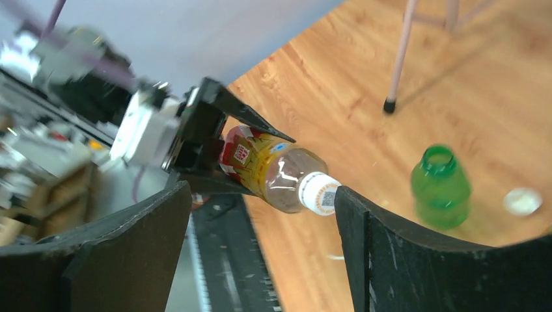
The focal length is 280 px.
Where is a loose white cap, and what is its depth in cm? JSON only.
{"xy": [523, 201], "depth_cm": 33.6}
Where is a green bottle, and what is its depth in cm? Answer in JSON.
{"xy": [441, 188], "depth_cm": 27.9}
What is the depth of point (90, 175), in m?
0.832
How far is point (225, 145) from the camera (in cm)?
31.7
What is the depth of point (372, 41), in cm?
60.7
